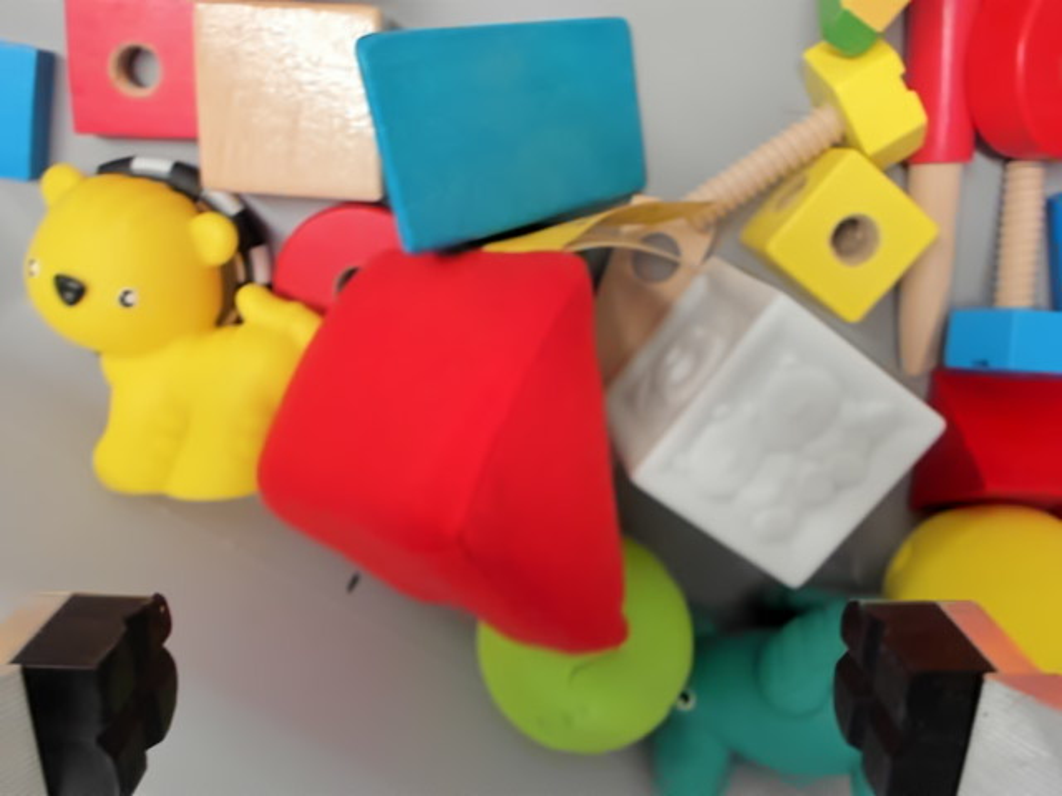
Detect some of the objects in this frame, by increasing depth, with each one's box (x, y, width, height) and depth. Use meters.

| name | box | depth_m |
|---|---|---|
| red block with hole | [261, 252, 365, 400] | 0.166 |
| blue wooden block | [357, 18, 288, 234] | 0.193 |
| white embossed cube | [607, 259, 337, 328] | 0.197 |
| yellow lion toy | [25, 164, 295, 337] | 0.202 |
| yellow block with hole | [803, 40, 125, 127] | 0.203 |
| natural wooden block | [196, 0, 186, 201] | 0.209 |
| wooden toy screw | [687, 104, 159, 117] | 0.214 |
| red block with hole | [65, 0, 132, 139] | 0.215 |
| green ball | [478, 541, 216, 214] | 0.216 |
| blue wooden block | [0, 41, 55, 140] | 0.218 |
| blue wooden block | [944, 308, 118, 67] | 0.219 |
| yellow ball | [884, 506, 178, 167] | 0.221 |
| yellow block with hole | [742, 148, 196, 174] | 0.224 |
| red block with hole | [272, 204, 130, 109] | 0.225 |
| wooden toy screw | [996, 161, 49, 147] | 0.227 |
| red block with hole | [911, 368, 151, 143] | 0.231 |
| teal rubber animal toy | [652, 600, 221, 196] | 0.234 |

